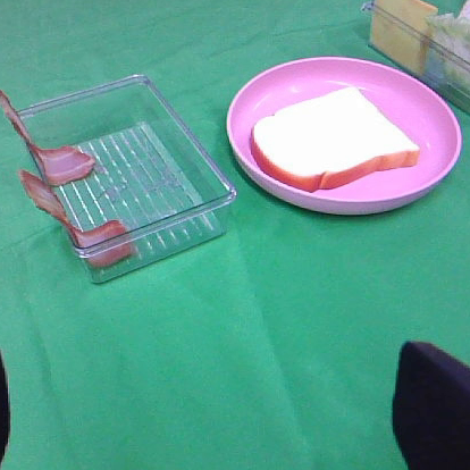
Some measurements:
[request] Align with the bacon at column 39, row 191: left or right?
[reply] Left.
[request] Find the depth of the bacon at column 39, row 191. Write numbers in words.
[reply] Forty centimetres.
